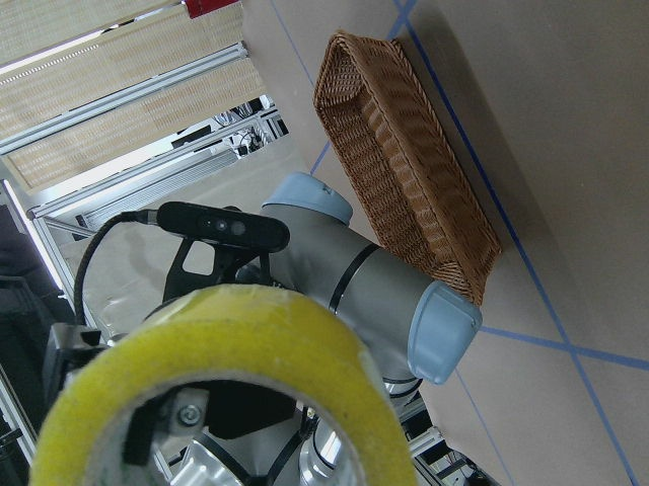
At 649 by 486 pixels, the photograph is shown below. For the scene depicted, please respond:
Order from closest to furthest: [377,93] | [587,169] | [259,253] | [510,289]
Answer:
1. [259,253]
2. [587,169]
3. [377,93]
4. [510,289]

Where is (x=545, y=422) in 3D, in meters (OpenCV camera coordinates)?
(0.309, 0.255, 0.656)

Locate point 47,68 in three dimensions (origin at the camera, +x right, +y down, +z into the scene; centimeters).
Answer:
(-91.6, -57.2, 153.8)

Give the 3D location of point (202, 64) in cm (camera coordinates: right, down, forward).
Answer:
(-32.3, -46.8, 123.2)

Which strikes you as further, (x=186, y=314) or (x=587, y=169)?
(x=587, y=169)

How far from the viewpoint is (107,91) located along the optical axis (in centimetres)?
158.8

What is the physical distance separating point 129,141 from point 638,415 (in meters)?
1.690

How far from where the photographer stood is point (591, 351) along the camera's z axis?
1.572 feet

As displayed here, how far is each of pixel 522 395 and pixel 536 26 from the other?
0.529 m

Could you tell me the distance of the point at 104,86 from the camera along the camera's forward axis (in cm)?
158.3

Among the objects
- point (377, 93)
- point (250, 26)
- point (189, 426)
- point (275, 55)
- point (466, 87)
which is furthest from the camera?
point (250, 26)

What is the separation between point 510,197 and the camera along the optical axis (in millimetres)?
482

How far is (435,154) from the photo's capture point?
0.518 meters

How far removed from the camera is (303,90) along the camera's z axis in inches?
38.79

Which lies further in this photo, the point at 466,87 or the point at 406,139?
the point at 406,139

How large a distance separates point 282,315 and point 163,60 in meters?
1.705

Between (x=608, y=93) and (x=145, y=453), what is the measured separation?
1.141ft

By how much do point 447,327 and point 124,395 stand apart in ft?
0.954

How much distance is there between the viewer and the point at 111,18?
1.566m

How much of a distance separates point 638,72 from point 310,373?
0.977 ft

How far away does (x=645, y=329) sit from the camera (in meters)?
0.393

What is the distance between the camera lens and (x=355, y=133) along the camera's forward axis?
28.01 inches

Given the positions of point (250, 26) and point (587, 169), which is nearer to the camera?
point (587, 169)
